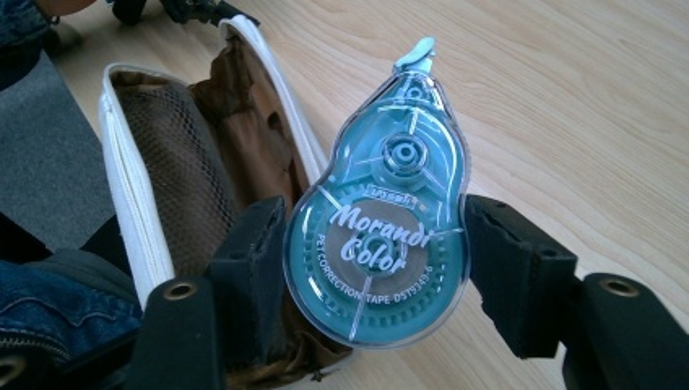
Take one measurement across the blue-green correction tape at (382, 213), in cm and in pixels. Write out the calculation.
Real size ~ 4.2 cm
Edge pixels: (306, 194), (465, 191)
Size in pixels = sqrt((465 - 306)**2 + (194 - 191)**2) = 159 px
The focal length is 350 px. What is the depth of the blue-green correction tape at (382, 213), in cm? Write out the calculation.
Depth = focal length * real size / size in pixels = 350 * 4.2 / 159 = 9.2 cm
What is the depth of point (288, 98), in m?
0.183
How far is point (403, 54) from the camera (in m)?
0.326
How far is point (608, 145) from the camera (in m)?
0.274
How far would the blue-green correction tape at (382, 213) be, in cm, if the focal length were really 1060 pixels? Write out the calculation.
Depth = focal length * real size / size in pixels = 1060 * 4.2 / 159 = 28.0 cm
